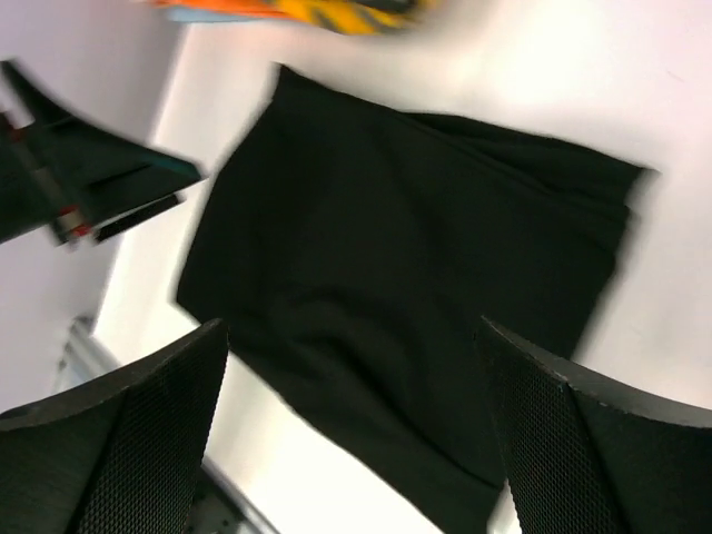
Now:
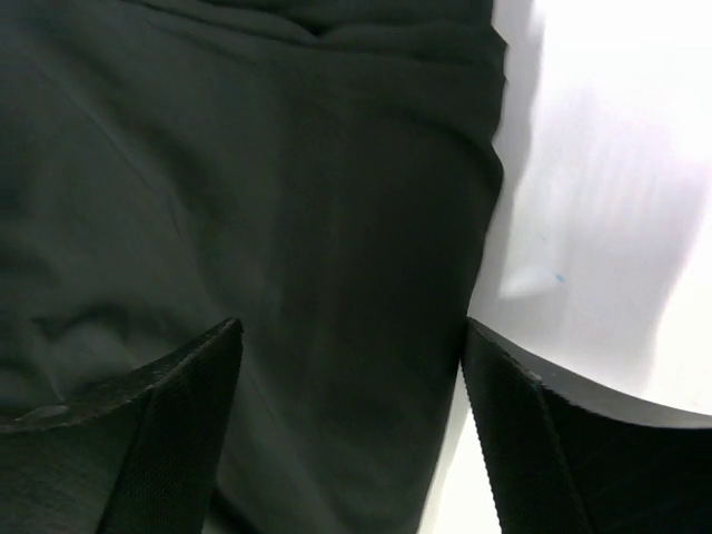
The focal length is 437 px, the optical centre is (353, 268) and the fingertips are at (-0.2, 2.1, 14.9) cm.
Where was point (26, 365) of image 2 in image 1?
[265, 317]
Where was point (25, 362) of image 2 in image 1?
[265, 315]
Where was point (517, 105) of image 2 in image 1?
[635, 245]
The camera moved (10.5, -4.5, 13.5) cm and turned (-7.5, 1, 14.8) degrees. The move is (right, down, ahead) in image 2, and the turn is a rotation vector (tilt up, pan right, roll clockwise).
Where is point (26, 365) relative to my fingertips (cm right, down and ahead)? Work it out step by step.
In image 1: (265, 317)
Lens distortion: small
Corrected for the turn = (265, 317) rotated by (7.5, -1, -14.8) degrees = (266, 282)
Parallax in x = 266 - 26 = 240 px
Pixels from centre = 266 - 353 = -87 px
Depth = (focal length * move right - pixels from centre * move ahead) / parallax = (437 * 10.5 - (-87) * 13.5) / 240 = (4588.5 - (-1174.5)) / 240 = 5763 / 240 = 24.0 cm
Right of the camera ≈ -18.3 cm
Down from the camera ≈ 5.4 cm
From the fingertips = (right, down, depth) - fingertips = (-18.3, 5.4, 24.0) - (-0.2, 2.1, 14.9) = (-18.1, 3.3, 9.1) cm
Is that point where the fingertips would close? no
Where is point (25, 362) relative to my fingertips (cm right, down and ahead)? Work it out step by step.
In image 1: (265, 315)
Lens distortion: small
Corrected for the turn = (265, 315) rotated by (7.5, -1, -14.8) degrees = (265, 280)
Parallax in x = 265 - 25 = 240 px
Pixels from centre = 265 - 353 = -88 px
Depth = (focal length * move right - pixels from centre * move ahead) / parallax = (437 * 10.5 - (-88) * 13.5) / 240 = (4588.5 - (-1188)) / 240 = 5776.5 / 240 = 24.1 cm
Right of the camera ≈ -18.4 cm
Down from the camera ≈ 5.3 cm
From the fingertips = (right, down, depth) - fingertips = (-18.4, 5.3, 24.1) - (-0.2, 2.1, 14.9) = (-18.2, 3.2, 9.2) cm
Is that point where the fingertips would close? no
